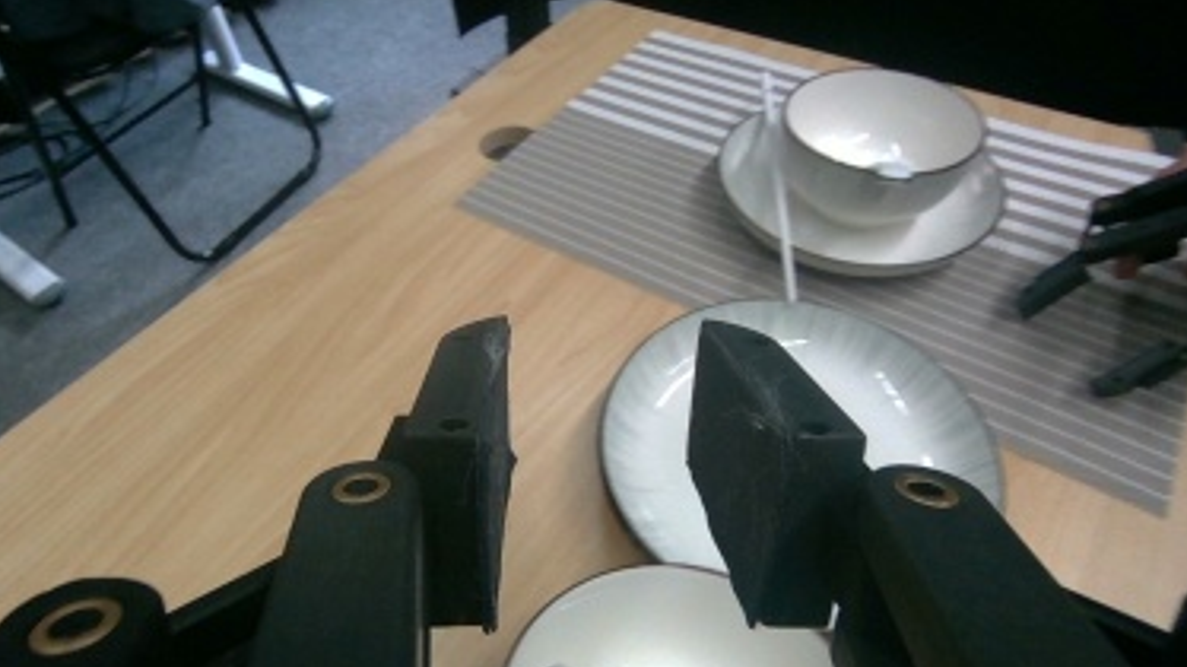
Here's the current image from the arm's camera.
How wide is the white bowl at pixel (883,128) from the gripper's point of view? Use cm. The white bowl at pixel (883,128): about 11.2 cm.
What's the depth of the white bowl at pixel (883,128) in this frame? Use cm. That's 45.4 cm.
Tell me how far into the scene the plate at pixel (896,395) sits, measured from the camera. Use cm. Around 35.2 cm.
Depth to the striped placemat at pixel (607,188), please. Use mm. Somewhere near 509 mm.
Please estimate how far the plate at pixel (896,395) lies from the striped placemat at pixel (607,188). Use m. Roughly 0.251 m.
